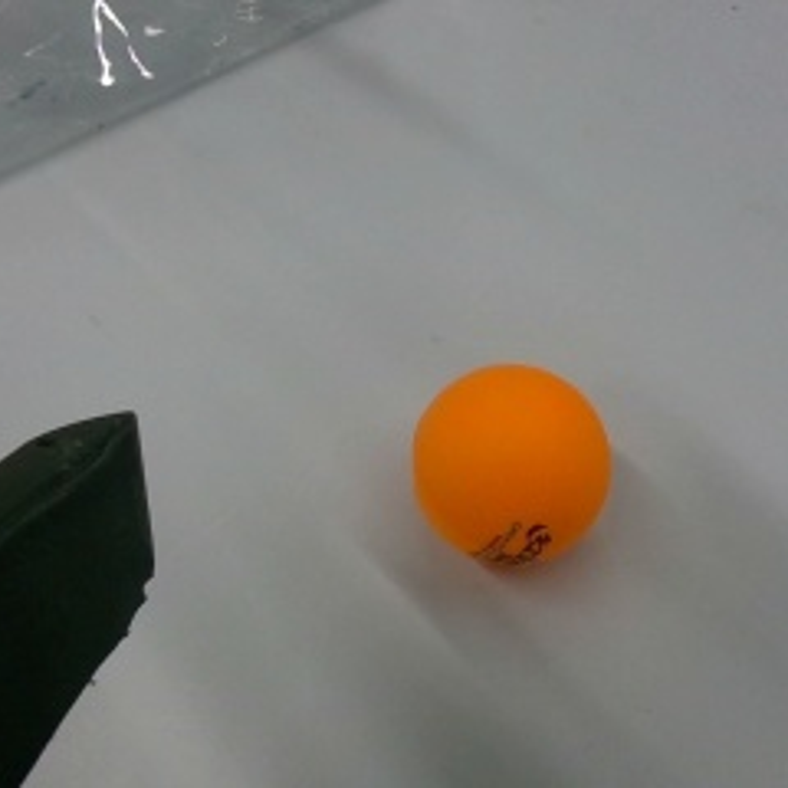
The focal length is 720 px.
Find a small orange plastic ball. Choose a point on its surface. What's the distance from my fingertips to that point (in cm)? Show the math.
Where the fingertips would meet: pixel (488, 434), depth ~ 11.2 cm
Small orange plastic ball: pixel (513, 464), depth ~ 12.5 cm
Forward = object depth - fingertip depth = 12.5 - 11.2 = 1.3 cm
Right of the fingertips ~ 0.5 cm
Down from the fingertips ~ 0.6 cm
Straight-line distance = sqrt(forward**2 + right**2 + down**2) = sqrt(1.3**2 + 0.5**2 + 0.6**2) = 1.5 cm
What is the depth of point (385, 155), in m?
0.223
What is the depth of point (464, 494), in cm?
13.0
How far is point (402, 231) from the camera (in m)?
0.206
